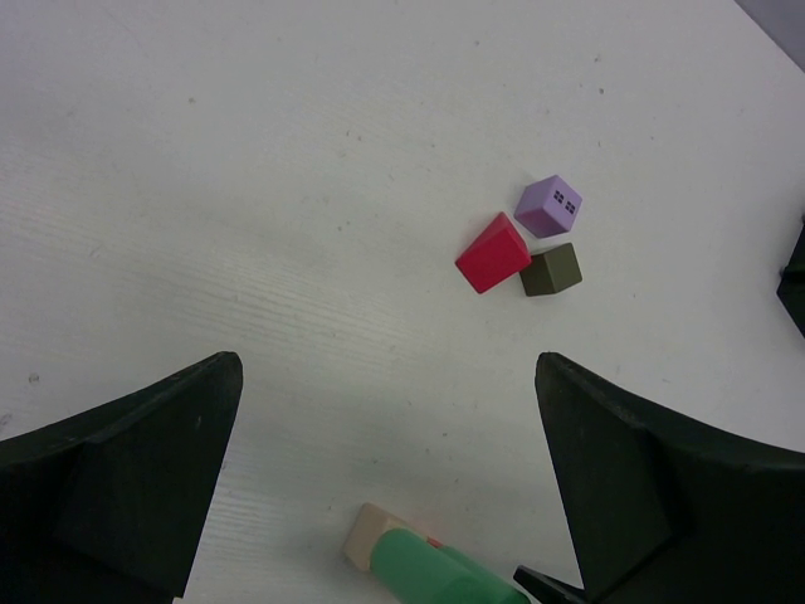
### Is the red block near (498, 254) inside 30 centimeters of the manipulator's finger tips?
Yep

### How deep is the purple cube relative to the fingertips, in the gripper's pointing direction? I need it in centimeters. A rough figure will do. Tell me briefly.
About 19 centimeters.

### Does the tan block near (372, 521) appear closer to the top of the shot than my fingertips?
Nope.

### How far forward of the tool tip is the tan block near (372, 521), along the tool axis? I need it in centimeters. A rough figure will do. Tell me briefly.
Looks like 1 centimeter.

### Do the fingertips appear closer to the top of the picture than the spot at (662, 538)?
Yep.

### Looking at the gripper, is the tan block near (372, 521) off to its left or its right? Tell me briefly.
From what I can see, left.

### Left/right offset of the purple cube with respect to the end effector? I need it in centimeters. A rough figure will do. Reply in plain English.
10 centimeters to the right to line up with the purple cube.

